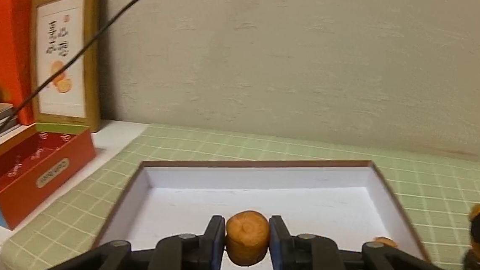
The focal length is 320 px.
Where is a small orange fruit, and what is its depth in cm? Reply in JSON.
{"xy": [247, 238], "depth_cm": 13.4}
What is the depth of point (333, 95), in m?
0.562
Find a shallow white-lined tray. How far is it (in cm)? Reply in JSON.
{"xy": [171, 187], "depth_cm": 44.5}
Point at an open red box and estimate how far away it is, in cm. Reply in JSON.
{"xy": [45, 166], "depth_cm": 41.1}
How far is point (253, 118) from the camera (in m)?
0.625
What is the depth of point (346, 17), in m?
0.495
